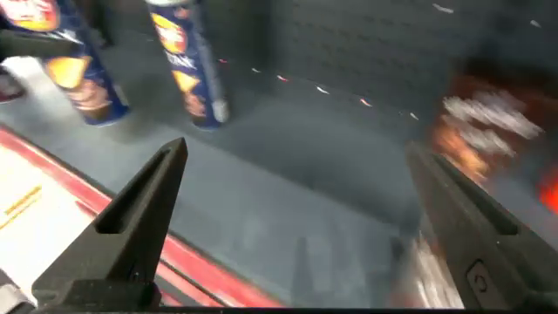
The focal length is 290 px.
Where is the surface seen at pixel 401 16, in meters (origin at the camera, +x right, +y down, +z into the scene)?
(0.166, -0.186, 0.379)

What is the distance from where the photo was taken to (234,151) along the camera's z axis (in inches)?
17.47

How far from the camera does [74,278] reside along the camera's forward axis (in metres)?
0.063

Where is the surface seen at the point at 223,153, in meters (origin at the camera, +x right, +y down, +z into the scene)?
(-0.083, -0.004, 0.442)

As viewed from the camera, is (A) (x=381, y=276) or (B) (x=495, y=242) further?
(A) (x=381, y=276)

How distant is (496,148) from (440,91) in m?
0.123

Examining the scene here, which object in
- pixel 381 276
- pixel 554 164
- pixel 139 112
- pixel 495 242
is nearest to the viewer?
pixel 495 242

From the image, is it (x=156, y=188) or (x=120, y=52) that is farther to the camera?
(x=120, y=52)

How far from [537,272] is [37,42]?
17.39 inches

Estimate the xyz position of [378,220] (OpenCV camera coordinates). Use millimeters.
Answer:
(129, 82, 361)

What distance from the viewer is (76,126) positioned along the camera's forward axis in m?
0.493

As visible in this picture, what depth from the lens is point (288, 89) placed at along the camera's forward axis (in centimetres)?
52.6

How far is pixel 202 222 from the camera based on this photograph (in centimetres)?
36.6

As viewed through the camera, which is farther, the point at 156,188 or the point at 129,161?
the point at 129,161

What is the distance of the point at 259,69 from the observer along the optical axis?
1.866ft

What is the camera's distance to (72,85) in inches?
14.18

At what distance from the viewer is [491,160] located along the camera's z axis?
1.186 ft

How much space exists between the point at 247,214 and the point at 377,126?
0.256m

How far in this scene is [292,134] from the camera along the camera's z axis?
1.514 feet

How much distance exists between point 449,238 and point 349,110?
1.361 ft

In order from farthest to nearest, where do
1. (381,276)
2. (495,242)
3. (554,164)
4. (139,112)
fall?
(139,112), (554,164), (381,276), (495,242)

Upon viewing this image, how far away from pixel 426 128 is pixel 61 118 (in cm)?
63.2

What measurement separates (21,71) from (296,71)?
23.68 inches
